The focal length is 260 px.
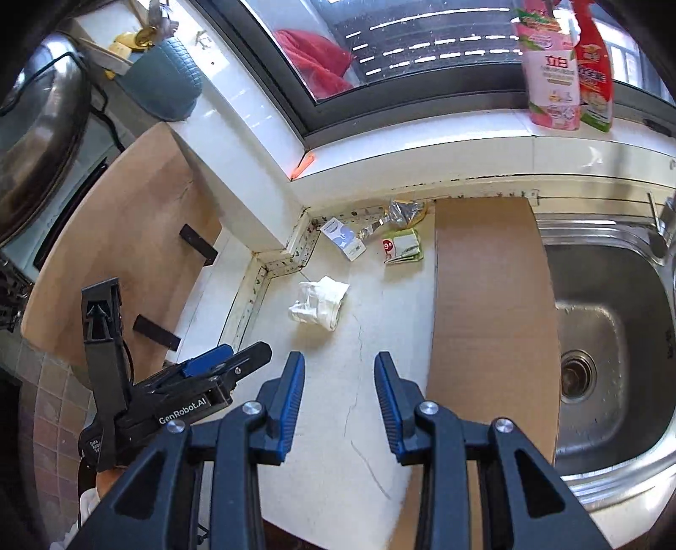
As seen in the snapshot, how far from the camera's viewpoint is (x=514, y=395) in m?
0.22

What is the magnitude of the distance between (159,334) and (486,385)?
0.41 metres

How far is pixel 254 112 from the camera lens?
0.37m

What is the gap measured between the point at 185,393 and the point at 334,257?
1.215 feet

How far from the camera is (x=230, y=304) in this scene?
0.46 metres

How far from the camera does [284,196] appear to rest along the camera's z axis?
1.543 feet

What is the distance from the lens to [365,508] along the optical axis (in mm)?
230

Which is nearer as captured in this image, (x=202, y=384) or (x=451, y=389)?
(x=202, y=384)

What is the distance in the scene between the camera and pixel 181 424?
6.7 cm

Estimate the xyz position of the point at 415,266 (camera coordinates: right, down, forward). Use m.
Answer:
(0.115, -0.038, 0.377)

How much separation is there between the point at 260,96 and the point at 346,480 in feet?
2.09

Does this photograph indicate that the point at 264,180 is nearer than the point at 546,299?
No

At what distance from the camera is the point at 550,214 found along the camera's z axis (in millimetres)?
304

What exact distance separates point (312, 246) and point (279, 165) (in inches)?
6.81

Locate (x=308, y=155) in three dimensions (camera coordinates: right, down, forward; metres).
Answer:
(-0.063, -0.286, 0.491)

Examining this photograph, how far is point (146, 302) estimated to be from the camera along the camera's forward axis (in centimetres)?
27.4

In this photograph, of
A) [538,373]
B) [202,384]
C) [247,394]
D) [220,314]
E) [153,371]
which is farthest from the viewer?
[220,314]

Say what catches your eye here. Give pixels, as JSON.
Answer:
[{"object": "steel sink", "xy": [613, 339]}]
